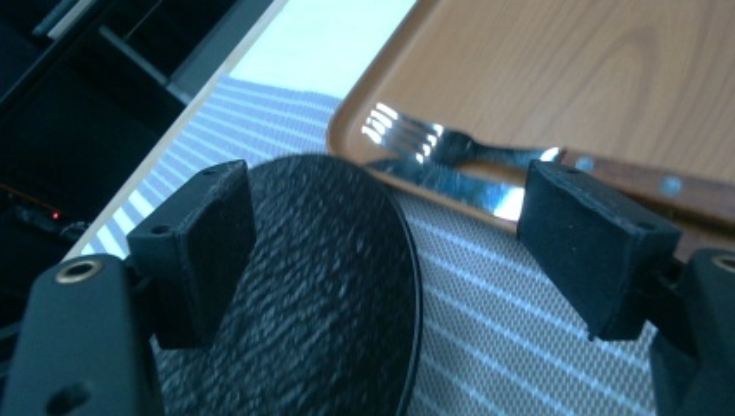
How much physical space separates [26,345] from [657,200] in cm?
16.2

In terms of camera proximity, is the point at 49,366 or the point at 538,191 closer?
the point at 49,366

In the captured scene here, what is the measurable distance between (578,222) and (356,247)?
11.1 centimetres

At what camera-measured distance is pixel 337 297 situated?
176mm

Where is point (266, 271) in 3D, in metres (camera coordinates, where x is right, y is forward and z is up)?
(-0.057, 0.212, -0.035)

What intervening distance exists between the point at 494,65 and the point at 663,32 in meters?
0.074

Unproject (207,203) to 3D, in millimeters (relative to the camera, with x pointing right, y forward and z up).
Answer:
(-35, 82, 1)

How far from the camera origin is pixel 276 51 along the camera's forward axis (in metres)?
0.376

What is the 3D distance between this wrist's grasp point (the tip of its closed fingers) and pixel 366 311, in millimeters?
72

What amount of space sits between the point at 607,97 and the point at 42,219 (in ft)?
6.481

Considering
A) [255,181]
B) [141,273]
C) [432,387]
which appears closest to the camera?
[141,273]

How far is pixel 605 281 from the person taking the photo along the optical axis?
7.6 centimetres

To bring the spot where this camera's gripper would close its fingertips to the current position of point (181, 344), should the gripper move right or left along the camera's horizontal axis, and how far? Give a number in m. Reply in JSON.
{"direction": "left", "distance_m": 0.043}

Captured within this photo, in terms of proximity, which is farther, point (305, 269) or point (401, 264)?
point (305, 269)

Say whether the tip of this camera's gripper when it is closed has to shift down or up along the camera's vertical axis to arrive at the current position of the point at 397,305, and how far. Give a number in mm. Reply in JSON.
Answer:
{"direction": "down", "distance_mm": 43}

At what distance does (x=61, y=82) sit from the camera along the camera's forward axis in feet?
4.348

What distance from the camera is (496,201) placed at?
16.3 centimetres

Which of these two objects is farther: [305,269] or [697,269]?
[305,269]

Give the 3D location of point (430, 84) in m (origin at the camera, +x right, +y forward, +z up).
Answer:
(0.038, 0.226, 0.075)

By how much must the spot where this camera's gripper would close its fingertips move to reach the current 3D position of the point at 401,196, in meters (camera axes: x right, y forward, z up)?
(0.013, 0.092, 0.002)

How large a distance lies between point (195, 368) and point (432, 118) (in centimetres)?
18.9

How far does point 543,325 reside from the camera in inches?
5.42

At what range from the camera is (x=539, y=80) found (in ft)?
0.611

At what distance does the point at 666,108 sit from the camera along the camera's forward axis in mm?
149

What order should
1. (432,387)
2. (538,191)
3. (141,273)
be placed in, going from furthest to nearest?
(432,387)
(538,191)
(141,273)

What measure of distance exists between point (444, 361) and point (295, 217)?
0.113 metres

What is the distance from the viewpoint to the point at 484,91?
202mm
